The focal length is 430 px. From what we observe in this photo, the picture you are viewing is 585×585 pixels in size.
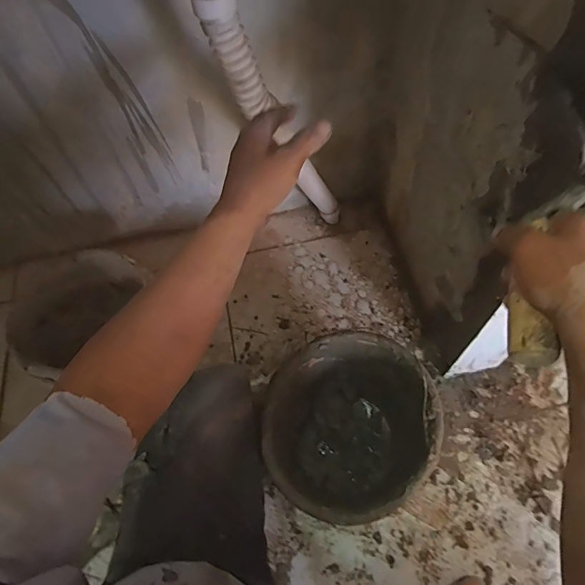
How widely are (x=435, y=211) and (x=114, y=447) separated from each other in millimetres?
675

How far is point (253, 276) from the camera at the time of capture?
3.331ft

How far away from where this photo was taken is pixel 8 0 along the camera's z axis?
0.635m

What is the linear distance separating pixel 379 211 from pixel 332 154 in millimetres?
183

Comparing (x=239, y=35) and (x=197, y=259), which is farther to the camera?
(x=239, y=35)

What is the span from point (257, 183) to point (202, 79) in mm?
553

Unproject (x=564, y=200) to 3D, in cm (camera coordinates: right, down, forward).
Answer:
(22.8, -7.7, 36.0)

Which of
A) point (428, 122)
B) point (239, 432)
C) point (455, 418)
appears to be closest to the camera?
point (239, 432)

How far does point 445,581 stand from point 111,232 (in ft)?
3.305

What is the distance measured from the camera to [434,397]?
656 mm

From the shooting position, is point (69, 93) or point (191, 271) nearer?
point (191, 271)

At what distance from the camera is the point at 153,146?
90.6 centimetres

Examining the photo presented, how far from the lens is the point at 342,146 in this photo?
0.988 meters

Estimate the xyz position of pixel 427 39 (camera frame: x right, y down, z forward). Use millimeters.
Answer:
(213, -400, 677)

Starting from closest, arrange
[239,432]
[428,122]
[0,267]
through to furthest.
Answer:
[239,432], [428,122], [0,267]

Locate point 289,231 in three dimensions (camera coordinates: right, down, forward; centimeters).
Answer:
(-0.8, -15.5, 108.6)

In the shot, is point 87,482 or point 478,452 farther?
point 478,452

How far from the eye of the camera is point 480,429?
824 mm

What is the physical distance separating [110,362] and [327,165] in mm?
803

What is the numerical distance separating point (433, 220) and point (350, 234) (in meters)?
0.290

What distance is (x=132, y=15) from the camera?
2.248 feet

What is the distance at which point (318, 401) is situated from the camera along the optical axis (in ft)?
2.727

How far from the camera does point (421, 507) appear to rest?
770 millimetres
